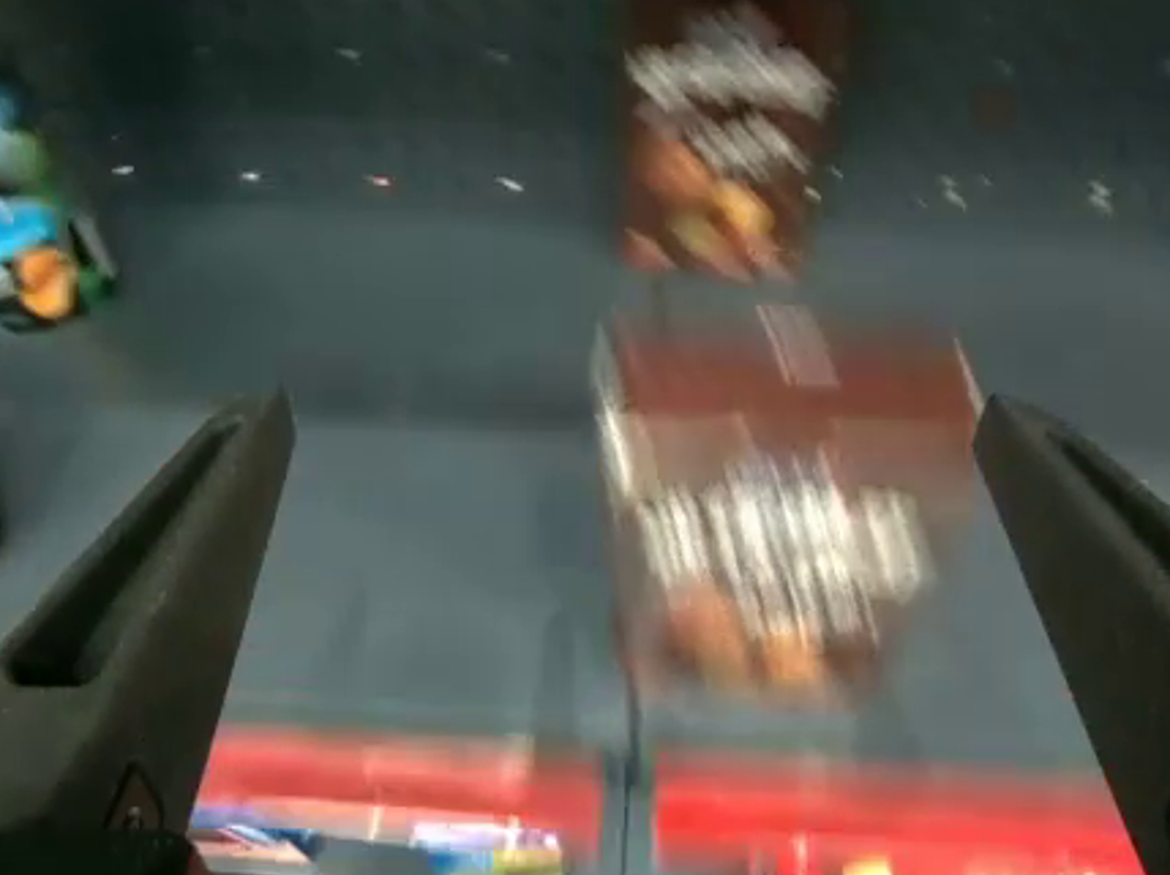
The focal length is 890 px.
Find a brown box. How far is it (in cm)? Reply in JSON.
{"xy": [735, 39], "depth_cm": 37.1}
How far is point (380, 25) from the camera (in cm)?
42.0
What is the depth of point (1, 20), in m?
0.422
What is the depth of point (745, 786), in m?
0.322
